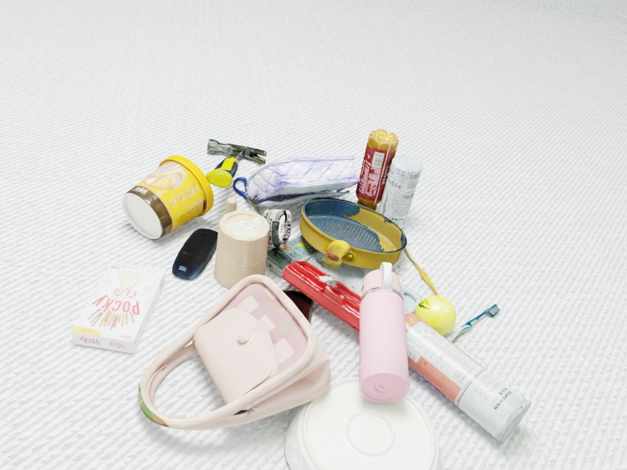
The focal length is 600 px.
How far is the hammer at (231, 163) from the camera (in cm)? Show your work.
Edges: (207, 153), (266, 153)
Actual size across the line of sight ≈ 11.3 cm
Apparent size = 266 − 207 = 59 px
Distance = focal length × actual size ÷ apparent size = 600 × 11.3 ÷ 59 = 114.9 cm
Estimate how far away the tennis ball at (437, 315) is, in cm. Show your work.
Edges: (419, 301), (454, 326)
Actual size across the line of sight ≈ 6.8 cm
Apparent size = √((454 − 419)² + (326 − 301)²) = 43 px
Distance = focal length × actual size ÷ apparent size = 600 × 6.8 ÷ 43 = 94.9 cm
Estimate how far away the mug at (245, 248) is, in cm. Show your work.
Edges: (235, 198), (225, 287)
Actual size across the line of sight ≈ 14.7 cm
Apparent size = √((235 − 225)² + (287 − 198)²) = 90 px
Distance = focal length × actual size ÷ apparent size = 600 × 14.7 ÷ 90 = 98.0 cm
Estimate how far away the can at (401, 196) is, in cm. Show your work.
Edges: (409, 156), (389, 219)
Actual size across the line of sight ≈ 12.6 cm
Apparent size = √((409 − 389)² + (219 − 156)²) = 66 px
Distance = focal length × actual size ÷ apparent size = 600 × 12.6 ÷ 66 = 114.5 cm
